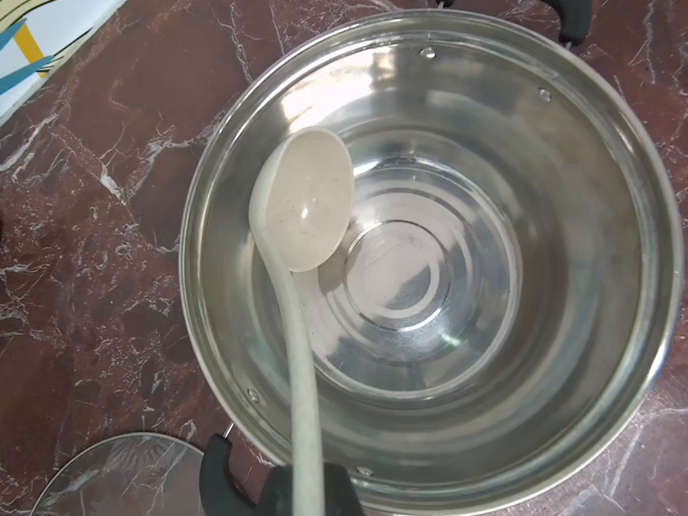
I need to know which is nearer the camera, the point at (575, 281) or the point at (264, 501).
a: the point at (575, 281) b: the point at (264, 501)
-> b
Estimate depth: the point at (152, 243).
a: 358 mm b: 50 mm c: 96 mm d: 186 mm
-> a
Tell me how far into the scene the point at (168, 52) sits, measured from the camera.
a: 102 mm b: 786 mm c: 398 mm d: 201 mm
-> c
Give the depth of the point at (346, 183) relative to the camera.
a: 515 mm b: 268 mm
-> b
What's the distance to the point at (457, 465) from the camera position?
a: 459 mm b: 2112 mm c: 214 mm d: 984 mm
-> c
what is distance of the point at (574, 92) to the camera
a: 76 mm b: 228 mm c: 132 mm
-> b
